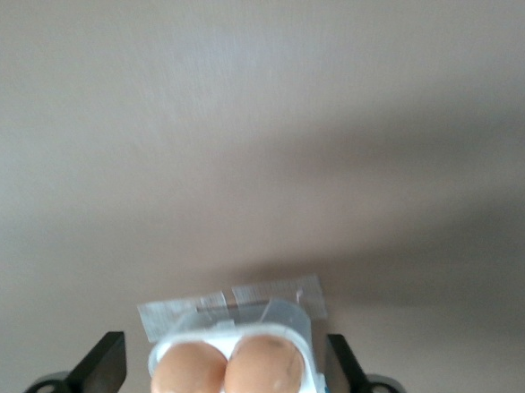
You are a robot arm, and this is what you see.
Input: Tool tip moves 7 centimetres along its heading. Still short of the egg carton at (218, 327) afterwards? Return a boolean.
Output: false
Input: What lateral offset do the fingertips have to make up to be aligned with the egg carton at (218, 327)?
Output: That's 0.9 centimetres to the left.
